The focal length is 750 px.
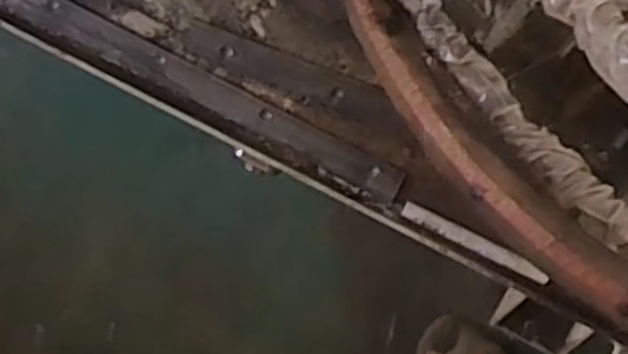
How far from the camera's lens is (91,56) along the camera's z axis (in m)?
0.695

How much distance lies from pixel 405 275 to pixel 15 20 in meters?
0.589

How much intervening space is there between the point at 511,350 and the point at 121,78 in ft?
1.983

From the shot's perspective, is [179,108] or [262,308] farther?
[262,308]

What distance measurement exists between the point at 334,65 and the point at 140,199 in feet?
1.688

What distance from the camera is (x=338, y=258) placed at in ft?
3.466

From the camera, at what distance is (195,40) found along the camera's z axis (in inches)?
27.11

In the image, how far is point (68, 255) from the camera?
111.8cm

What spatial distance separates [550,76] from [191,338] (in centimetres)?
63.5

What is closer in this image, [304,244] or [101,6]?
[101,6]

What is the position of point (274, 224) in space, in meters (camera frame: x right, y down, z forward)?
(-0.056, 0.067, 1.074)

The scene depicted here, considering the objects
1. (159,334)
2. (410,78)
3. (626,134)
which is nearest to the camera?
(410,78)

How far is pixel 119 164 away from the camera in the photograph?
1169 mm

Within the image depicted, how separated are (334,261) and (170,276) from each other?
0.232 m

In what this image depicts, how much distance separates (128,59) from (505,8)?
1.141 ft

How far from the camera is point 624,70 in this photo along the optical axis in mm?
485

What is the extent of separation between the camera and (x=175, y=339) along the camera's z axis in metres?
1.061

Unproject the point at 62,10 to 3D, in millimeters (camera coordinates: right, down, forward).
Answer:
(-232, -154, 702)

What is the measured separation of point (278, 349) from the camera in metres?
1.073

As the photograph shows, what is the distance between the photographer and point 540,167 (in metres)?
0.502

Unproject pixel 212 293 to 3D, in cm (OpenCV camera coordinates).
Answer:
(-14.3, 16.5, 107.3)

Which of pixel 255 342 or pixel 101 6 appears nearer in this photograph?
pixel 101 6

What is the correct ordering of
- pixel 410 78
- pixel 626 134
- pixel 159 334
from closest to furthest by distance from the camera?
pixel 410 78
pixel 626 134
pixel 159 334
